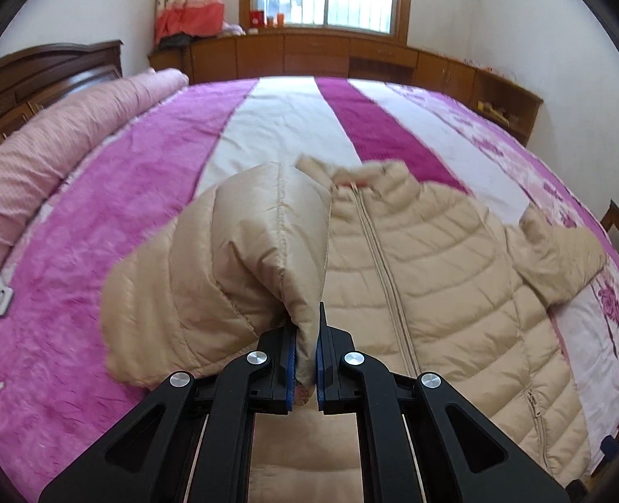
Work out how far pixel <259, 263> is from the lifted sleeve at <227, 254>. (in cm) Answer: 1.5 centimetres.
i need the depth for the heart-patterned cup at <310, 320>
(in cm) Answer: No heart-patterned cup visible.
